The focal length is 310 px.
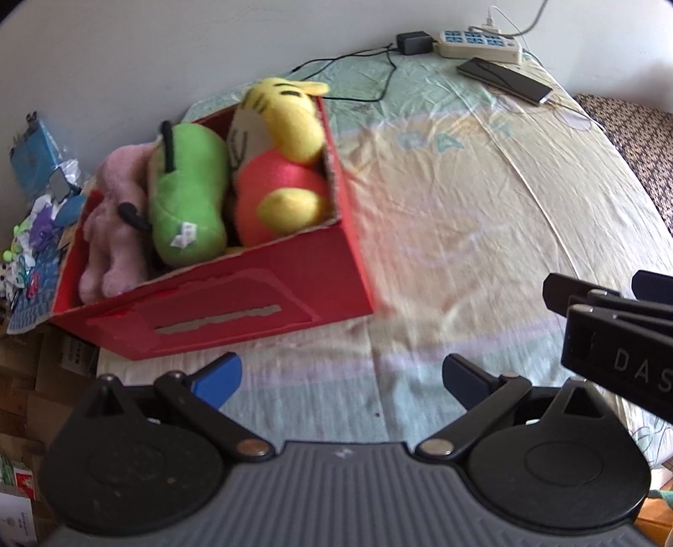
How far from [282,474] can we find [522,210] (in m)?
0.328

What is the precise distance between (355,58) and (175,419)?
0.663 meters

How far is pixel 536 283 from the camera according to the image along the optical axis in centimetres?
25.2

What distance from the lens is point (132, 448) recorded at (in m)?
0.049

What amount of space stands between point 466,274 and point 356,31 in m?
0.557

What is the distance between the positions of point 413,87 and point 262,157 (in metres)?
0.355

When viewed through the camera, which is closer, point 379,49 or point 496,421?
point 496,421

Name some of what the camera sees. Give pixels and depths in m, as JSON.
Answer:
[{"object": "red cardboard box", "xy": [236, 312], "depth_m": 0.226}]

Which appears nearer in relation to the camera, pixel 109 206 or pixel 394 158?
pixel 109 206

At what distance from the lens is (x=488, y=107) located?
1.226 ft

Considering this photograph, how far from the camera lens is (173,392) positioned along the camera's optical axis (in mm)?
78

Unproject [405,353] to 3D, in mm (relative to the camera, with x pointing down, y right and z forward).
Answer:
(61, 48, 251)

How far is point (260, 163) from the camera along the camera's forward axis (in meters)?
0.208

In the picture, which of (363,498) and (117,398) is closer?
(363,498)

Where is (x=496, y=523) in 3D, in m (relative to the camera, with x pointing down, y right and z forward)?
(0.040, 0.025, 0.036)

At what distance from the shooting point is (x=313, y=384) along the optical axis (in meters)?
0.254

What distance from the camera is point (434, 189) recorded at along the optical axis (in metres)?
0.323

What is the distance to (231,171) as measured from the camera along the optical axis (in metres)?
0.235
